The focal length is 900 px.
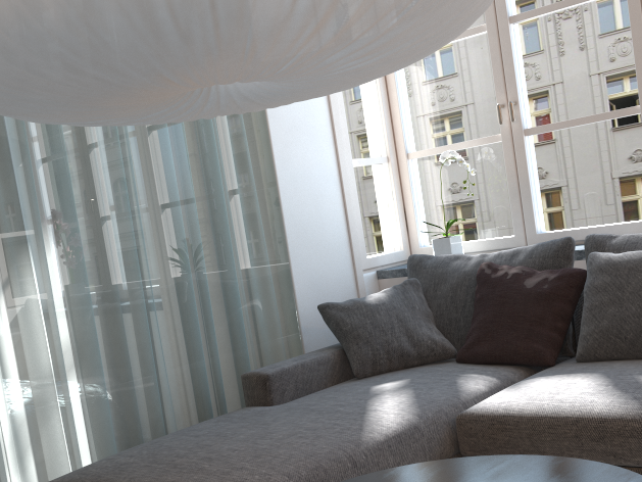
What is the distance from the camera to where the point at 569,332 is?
360 cm

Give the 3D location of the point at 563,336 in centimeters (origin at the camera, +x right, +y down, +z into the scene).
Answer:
(93, 37, 345)

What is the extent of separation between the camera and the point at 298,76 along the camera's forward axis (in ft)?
7.11

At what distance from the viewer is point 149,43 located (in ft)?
5.87

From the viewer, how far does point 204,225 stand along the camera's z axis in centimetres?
379

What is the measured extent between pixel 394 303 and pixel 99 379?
1.29 meters

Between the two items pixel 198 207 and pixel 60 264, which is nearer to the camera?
pixel 60 264

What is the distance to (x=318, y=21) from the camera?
6.05ft

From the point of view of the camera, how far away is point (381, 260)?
184 inches

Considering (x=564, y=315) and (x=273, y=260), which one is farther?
(x=273, y=260)

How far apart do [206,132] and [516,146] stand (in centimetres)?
153

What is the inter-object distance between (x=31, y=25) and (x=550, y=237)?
122 inches

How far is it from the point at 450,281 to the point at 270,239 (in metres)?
0.83

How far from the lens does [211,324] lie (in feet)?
12.3

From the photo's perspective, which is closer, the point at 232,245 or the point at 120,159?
the point at 120,159

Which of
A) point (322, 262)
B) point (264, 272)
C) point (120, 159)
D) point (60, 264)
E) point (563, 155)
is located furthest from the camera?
point (563, 155)

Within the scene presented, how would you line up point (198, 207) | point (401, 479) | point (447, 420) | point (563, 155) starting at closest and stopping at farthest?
point (401, 479) → point (447, 420) → point (198, 207) → point (563, 155)

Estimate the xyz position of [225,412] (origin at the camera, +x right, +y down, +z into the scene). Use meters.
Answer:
(-0.40, 0.72, 3.77)

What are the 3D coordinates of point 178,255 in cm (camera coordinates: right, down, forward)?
(-58, 6, 367)

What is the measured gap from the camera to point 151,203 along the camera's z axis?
11.8 ft

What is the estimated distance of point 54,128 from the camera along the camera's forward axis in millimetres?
3305

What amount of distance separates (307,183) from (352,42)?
2.31 meters

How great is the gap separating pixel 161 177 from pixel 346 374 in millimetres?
1122
